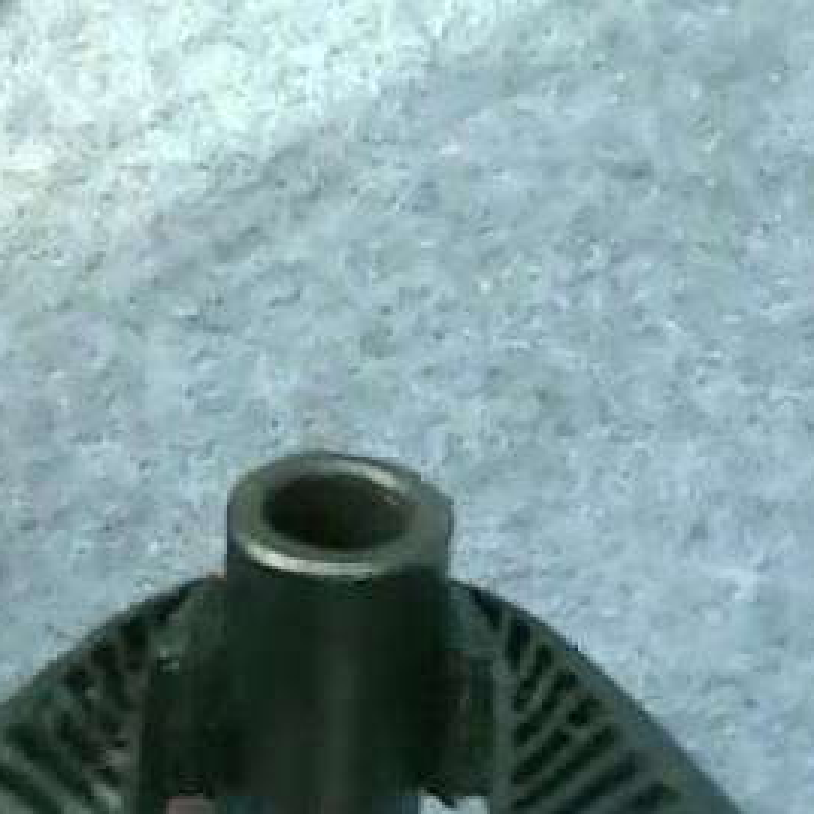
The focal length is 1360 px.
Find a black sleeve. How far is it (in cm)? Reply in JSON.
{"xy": [328, 700], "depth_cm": 11.1}
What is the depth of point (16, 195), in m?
0.188
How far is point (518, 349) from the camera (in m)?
0.175
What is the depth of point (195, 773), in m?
0.117
